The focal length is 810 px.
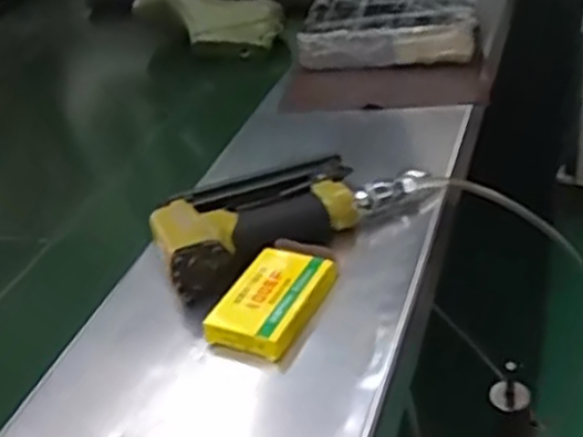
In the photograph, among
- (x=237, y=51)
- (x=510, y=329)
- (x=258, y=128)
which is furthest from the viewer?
(x=510, y=329)

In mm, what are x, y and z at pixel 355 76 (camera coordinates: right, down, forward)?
(81, -177, 1017)

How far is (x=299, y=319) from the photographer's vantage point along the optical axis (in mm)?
598

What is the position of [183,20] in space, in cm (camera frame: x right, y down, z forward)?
(-16.8, -30.6, 126.4)

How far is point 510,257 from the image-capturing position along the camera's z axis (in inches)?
53.83

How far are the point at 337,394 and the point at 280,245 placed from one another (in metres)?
0.151

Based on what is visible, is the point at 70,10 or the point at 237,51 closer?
the point at 237,51

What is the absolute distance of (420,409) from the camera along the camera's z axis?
75.9cm

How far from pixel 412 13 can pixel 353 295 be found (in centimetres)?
50.6

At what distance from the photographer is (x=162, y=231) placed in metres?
0.672

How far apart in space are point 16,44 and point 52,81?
12.0 cm

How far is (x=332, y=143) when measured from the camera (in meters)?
0.956

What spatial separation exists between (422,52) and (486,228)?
0.450 m

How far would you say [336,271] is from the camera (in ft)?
2.116

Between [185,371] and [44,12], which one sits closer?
[185,371]

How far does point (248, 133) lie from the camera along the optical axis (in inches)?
37.74

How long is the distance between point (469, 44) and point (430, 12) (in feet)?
0.241

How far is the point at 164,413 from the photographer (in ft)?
1.795

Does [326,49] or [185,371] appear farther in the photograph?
[326,49]

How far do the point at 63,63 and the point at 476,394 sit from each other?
150.9cm

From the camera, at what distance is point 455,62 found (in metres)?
0.978

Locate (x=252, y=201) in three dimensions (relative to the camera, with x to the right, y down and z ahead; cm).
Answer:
(-3.5, -1.5, 73.4)

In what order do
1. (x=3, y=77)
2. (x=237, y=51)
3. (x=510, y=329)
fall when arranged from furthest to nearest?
(x=3, y=77), (x=510, y=329), (x=237, y=51)
